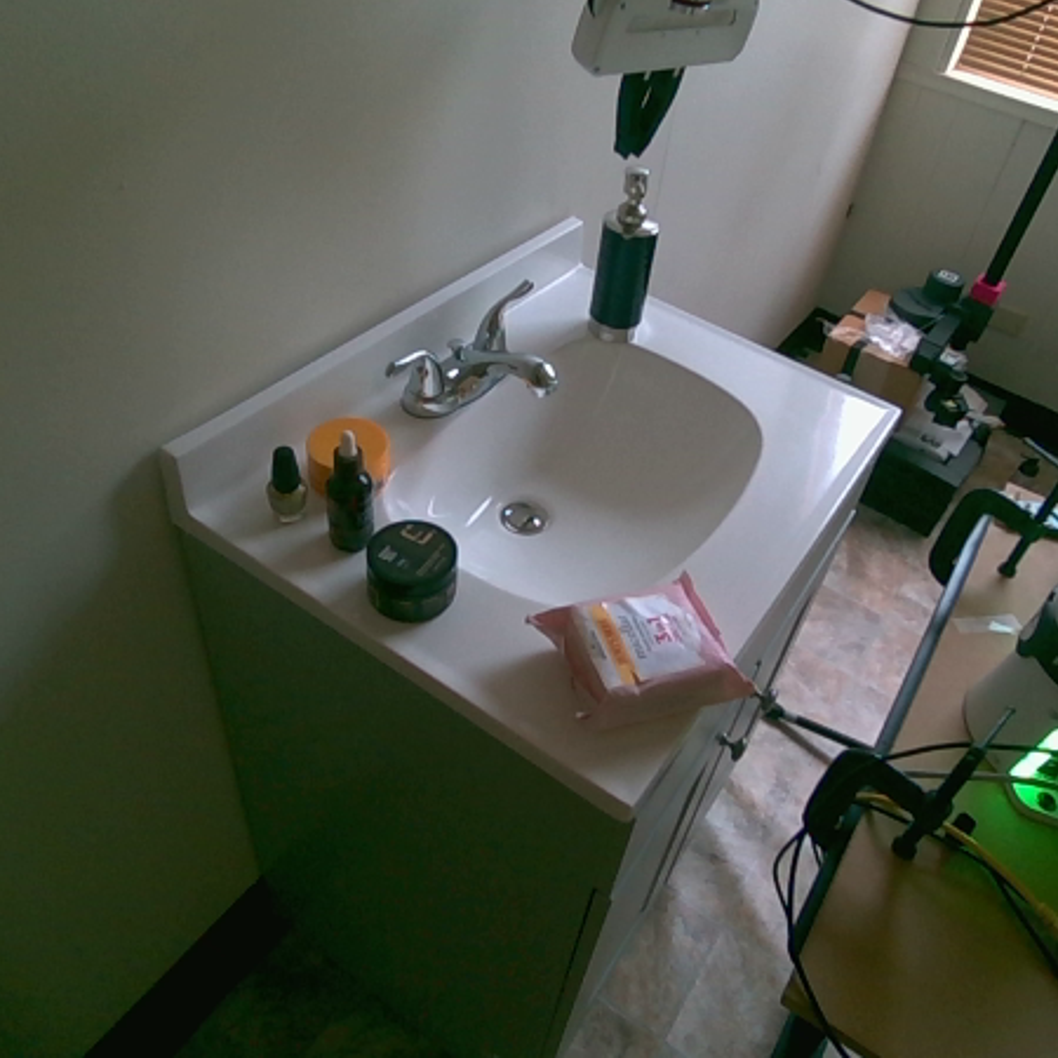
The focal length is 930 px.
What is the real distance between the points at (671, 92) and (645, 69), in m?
0.054
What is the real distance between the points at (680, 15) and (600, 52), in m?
0.094
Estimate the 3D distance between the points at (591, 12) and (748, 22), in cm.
18.6
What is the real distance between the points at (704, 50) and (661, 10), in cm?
8.1
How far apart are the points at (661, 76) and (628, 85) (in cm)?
4.4
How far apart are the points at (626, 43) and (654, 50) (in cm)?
3.9
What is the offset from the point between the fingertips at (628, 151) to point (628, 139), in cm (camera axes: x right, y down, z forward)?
-0.1, -0.1, -3.0
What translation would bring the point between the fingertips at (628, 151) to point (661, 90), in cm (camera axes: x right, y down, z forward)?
3.0, -4.3, -4.6
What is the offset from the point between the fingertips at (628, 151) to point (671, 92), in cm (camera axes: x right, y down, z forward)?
4.0, -4.3, -4.1
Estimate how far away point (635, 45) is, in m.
0.838
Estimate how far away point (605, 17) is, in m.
0.797
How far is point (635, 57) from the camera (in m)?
0.848
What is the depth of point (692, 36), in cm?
87.3
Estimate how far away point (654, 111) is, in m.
0.933
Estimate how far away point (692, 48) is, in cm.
88.4
